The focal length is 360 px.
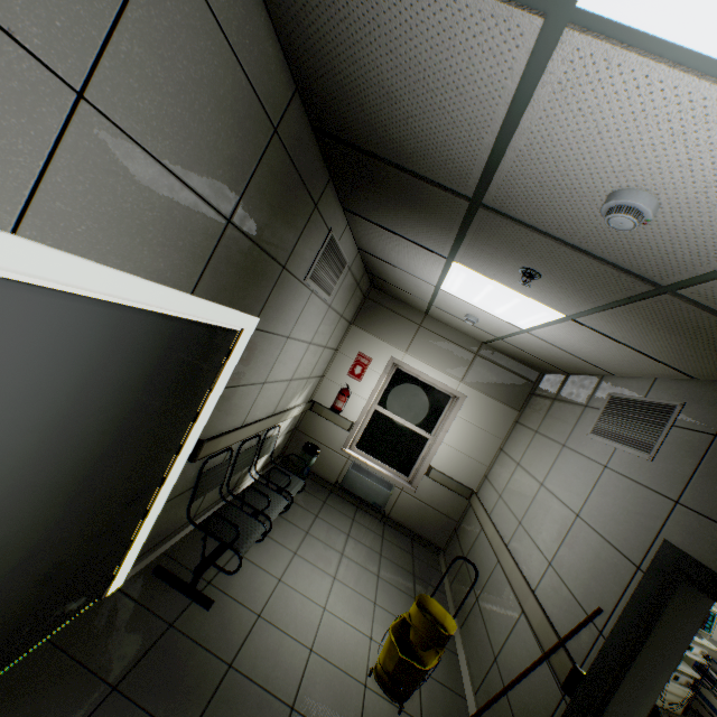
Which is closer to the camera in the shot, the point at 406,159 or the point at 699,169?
the point at 699,169

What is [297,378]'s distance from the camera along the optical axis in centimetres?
443

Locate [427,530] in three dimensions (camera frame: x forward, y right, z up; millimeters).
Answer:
(5734, 1102, -2751)

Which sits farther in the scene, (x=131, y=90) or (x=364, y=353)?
(x=364, y=353)

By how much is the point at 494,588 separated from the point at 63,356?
4.25 metres

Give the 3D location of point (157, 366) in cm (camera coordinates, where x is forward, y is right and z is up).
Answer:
(177, -99, -4)

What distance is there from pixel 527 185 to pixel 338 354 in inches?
182

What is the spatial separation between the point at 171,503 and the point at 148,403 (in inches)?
53.5

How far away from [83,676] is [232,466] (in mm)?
1716

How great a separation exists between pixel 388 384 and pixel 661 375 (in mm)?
3708

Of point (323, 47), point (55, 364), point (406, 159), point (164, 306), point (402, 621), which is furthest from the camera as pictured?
point (402, 621)

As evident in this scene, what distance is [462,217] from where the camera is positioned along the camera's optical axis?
81.7 inches

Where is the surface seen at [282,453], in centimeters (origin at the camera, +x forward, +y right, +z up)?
(600, -126, -158)

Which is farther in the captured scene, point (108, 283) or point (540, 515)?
point (540, 515)

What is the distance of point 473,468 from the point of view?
5672mm

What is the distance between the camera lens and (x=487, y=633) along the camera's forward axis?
346 cm

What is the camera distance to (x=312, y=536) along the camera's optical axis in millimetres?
4430

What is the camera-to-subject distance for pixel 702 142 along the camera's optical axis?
3.21 ft

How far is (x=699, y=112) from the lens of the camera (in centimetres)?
91

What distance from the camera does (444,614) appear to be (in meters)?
3.28

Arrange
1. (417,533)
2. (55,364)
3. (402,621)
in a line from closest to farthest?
(55,364), (402,621), (417,533)

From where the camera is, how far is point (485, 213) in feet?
6.23

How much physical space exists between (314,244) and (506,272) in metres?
1.46
